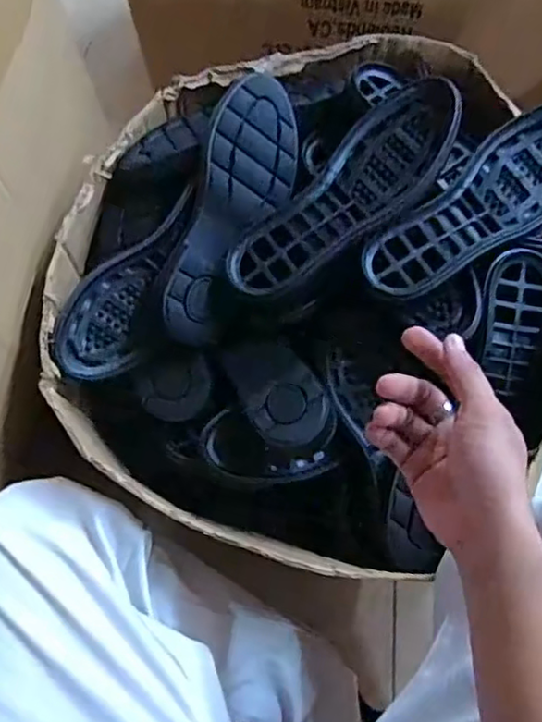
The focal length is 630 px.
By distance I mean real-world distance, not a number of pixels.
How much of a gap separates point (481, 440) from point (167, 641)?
31.5 centimetres

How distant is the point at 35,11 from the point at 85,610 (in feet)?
1.641

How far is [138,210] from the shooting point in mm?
617

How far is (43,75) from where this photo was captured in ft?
1.890

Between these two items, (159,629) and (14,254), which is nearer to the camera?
(159,629)

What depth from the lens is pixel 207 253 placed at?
0.566m

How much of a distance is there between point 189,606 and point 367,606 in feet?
1.013

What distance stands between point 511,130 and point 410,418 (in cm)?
33.9

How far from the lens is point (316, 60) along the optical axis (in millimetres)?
662

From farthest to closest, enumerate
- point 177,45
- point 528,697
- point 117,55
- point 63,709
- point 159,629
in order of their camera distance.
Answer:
1. point 117,55
2. point 177,45
3. point 159,629
4. point 63,709
5. point 528,697

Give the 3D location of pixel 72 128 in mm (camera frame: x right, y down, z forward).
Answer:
(-198, -232, 646)

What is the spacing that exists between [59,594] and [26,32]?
1.505ft

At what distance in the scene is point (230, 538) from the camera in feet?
1.659

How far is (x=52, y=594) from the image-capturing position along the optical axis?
48.9 cm

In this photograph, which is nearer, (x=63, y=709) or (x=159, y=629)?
(x=63, y=709)

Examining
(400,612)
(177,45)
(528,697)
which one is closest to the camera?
(528,697)

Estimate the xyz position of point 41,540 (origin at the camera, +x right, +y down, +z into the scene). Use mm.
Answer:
(-189, 148, 517)

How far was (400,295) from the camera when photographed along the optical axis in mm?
541

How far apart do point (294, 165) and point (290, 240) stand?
3.61 inches

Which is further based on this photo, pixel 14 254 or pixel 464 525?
pixel 14 254

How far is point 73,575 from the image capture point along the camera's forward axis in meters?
0.506

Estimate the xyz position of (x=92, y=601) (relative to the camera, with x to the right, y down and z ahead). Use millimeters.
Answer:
(-142, 192, 499)

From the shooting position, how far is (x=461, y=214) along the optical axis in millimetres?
560
